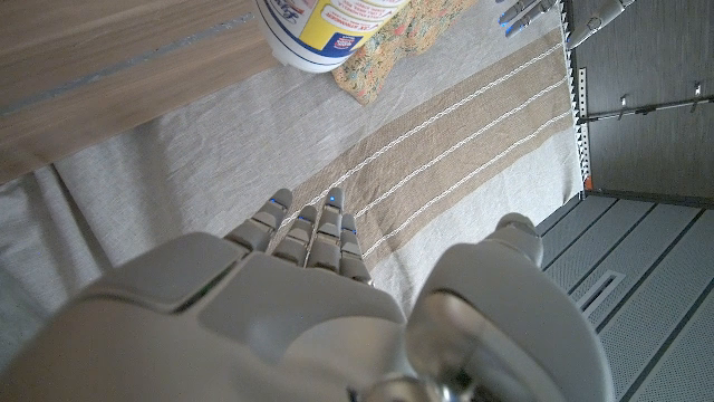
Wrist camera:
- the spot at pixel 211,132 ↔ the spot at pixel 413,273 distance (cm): 66.3
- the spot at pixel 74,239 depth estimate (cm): 48.9
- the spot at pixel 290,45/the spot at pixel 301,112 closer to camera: spot at pixel 290,45
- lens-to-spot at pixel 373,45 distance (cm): 46.6
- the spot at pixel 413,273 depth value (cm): 80.8
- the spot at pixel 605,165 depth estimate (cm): 186.0
